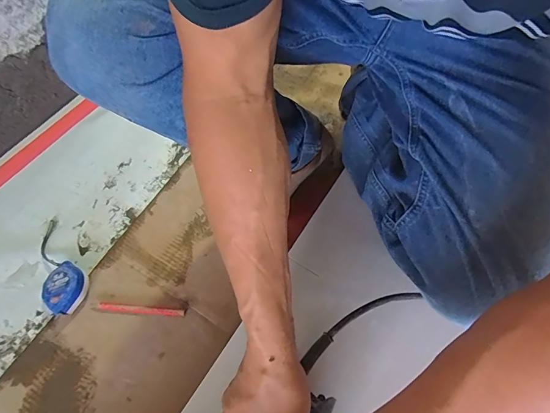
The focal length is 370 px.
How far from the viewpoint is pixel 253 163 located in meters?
0.291

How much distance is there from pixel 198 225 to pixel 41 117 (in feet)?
1.411

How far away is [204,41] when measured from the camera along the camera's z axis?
244mm

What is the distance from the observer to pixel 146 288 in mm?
573

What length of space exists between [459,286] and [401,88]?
8.15 inches

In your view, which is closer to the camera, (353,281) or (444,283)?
(444,283)

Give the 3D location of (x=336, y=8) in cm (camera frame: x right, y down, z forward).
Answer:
(6.0, -19.5, 36.3)

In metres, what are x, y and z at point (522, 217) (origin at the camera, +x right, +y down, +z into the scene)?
(0.201, 0.009, 0.299)

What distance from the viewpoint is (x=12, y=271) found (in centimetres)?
59.6

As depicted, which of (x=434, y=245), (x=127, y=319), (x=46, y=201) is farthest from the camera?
(x=46, y=201)

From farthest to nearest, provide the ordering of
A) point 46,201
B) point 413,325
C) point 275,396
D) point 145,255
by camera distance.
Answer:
point 46,201 > point 145,255 > point 413,325 > point 275,396

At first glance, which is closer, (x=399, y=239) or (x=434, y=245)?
(x=434, y=245)

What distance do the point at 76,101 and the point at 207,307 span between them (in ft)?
1.805

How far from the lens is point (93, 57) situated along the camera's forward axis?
0.272 meters

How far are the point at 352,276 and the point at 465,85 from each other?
1.511 ft

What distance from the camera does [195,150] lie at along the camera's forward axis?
0.981 feet

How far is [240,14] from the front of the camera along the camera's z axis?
0.728 ft

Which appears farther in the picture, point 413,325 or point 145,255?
point 145,255

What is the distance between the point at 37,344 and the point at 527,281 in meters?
0.618

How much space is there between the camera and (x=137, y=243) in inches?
24.07

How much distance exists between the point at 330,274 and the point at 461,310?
43.5cm

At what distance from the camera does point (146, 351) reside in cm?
52.5

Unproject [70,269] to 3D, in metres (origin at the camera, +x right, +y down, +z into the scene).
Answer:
(-0.309, 0.095, 0.554)
